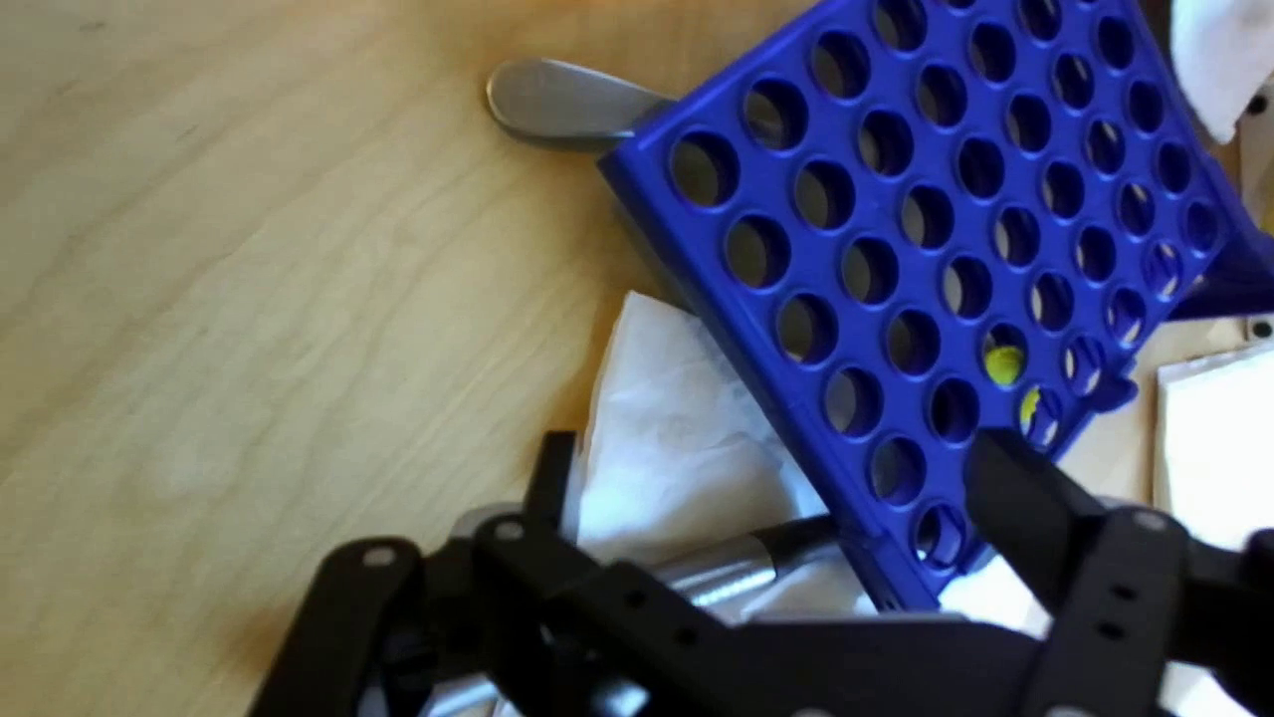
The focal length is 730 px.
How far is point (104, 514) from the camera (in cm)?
20.2
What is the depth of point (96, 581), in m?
0.20
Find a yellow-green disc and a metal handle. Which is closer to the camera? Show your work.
Yellow-green disc: at (1004, 365), depth ≈ 28.7 cm
Metal handle: at (567, 100), depth ≈ 24.2 cm
Compare the depths: 24.2 < 28.7
Closer to the camera: metal handle
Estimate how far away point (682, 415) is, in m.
0.27
